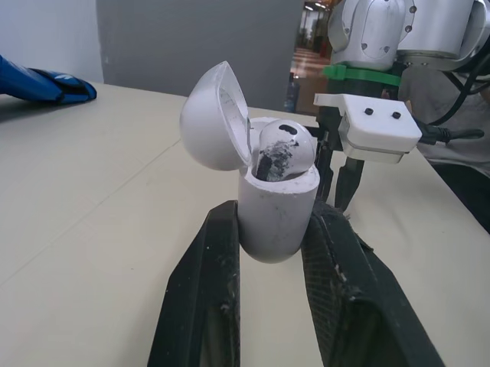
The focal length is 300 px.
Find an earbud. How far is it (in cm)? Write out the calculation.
Pixel: (286, 153)
Opposite edges: (259, 149), (314, 153)
Span in the image = √((314 - 259)² + (153 - 149)²) = 55 px
Real span ≈ 1.3 cm
Depth = focal length · real span / span in the image = 300 · 1.3 / 55 = 7.1 cm
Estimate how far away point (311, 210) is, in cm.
7.7
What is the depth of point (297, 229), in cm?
7.6
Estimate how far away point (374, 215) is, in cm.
30.5
